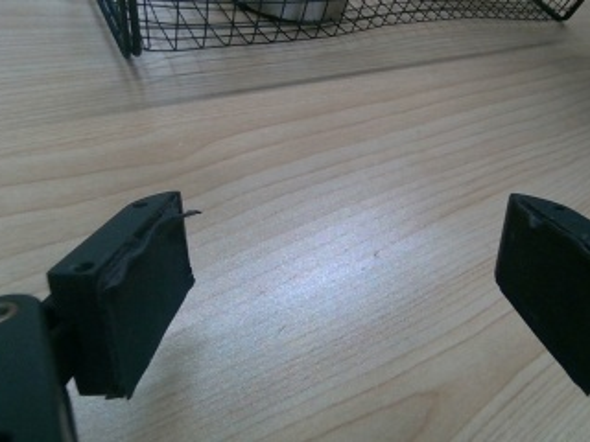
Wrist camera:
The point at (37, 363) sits 5.7 cm from the camera.
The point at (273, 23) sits 23.5 cm from the camera.
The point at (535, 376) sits 14.6 cm from the camera.
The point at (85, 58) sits 18.7 cm from the camera.
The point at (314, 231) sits 16.2 cm from the camera.
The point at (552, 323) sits 8.0 cm from the camera.
